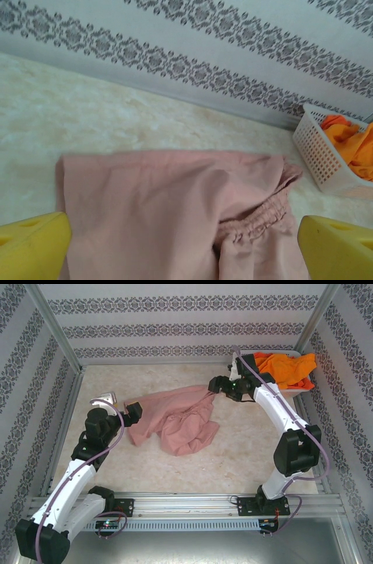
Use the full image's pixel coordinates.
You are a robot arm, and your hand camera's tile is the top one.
- Q: how far are the fingertips from the fabric @ (169, 204) (centimetres)?
- 25.3 cm.
